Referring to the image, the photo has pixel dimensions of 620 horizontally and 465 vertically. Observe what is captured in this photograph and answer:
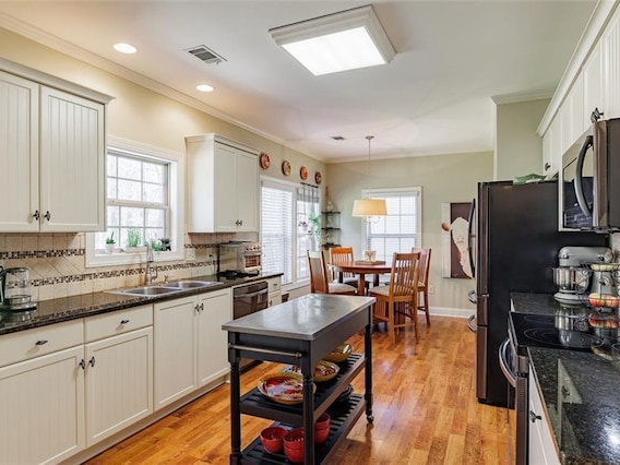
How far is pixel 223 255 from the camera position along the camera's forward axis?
4189mm

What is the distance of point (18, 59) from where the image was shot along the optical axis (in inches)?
95.9

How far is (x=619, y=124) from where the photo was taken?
5.25ft

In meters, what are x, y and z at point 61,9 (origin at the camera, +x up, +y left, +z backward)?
(1.28, 1.43, -2.28)

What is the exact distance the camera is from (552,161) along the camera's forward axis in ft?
10.5

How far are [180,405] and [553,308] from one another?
2.65 metres

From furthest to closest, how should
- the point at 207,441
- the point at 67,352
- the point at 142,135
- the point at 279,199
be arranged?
the point at 279,199
the point at 142,135
the point at 207,441
the point at 67,352

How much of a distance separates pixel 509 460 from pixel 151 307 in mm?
2331

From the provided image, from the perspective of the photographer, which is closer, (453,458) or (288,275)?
(453,458)

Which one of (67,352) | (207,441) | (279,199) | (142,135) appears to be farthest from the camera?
(279,199)

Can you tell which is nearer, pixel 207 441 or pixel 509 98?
pixel 207 441

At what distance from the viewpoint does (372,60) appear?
291cm

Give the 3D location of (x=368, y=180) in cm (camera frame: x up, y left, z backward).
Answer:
(89, -99, -694)

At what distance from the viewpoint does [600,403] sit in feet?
3.41

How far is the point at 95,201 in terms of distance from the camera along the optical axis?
2.65 meters

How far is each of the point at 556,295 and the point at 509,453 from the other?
103 centimetres

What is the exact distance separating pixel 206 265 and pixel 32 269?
5.66 feet

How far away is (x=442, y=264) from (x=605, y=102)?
4729mm

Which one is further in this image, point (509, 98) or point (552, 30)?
point (509, 98)

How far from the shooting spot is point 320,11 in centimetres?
234

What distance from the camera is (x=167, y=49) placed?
9.19ft

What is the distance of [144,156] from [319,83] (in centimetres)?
161

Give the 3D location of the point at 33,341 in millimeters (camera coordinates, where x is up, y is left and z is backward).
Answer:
(-545, 1390, -1991)
